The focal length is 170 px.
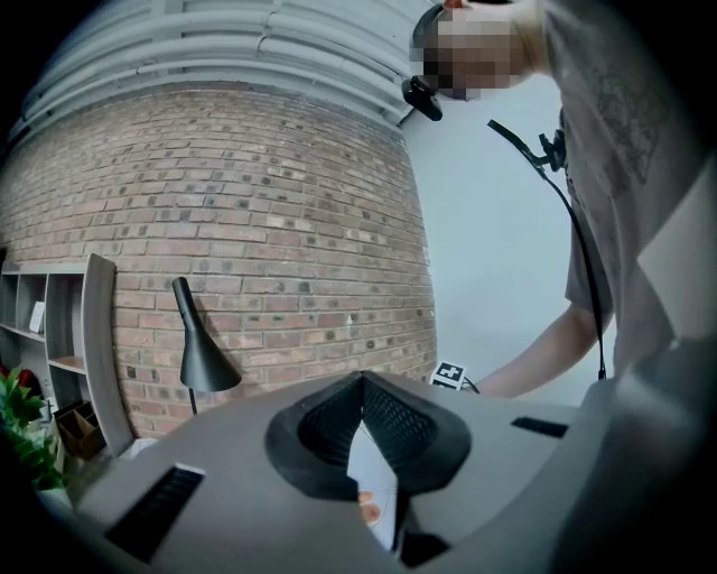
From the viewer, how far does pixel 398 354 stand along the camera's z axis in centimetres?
74.0

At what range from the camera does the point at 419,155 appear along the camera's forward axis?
97.9 cm

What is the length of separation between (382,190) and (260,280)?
2.505 ft

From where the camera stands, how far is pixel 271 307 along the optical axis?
518mm

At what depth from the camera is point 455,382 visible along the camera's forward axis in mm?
293

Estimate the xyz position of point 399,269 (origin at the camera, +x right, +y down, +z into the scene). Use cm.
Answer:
(20.2, -8.7, 81.3)

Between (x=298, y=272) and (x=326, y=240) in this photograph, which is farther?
(x=326, y=240)

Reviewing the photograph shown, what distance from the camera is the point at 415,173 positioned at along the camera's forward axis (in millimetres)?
1026

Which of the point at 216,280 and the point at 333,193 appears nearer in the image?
the point at 216,280

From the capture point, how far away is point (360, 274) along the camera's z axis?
699 mm

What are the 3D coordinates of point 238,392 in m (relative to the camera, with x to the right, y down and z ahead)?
(-0.384, 0.338, 0.421)

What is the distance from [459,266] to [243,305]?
0.949 m

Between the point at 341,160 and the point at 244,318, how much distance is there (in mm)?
839

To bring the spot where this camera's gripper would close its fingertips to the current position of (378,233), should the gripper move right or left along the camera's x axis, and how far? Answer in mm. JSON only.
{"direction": "right", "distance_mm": 87}

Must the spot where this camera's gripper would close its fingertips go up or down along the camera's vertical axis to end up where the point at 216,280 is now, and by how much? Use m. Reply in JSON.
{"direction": "up", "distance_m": 0.074}

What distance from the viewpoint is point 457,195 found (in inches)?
30.63

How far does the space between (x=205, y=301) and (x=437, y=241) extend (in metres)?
1.089

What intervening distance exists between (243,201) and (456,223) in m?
0.983

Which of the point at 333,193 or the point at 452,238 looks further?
the point at 452,238

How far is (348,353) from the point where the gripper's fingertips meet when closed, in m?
0.556

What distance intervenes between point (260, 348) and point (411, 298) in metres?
0.691

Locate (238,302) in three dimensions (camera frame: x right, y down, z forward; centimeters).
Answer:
(-38.0, 4.7, 46.9)

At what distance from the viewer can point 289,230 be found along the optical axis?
0.580 meters

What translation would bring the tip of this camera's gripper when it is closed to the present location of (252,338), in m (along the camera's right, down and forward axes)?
(-0.343, 0.108, 0.365)

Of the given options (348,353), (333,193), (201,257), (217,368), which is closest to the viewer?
(217,368)

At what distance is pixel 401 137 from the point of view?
1.078 meters

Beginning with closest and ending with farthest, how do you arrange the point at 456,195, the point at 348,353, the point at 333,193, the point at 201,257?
the point at 201,257 → the point at 348,353 → the point at 333,193 → the point at 456,195
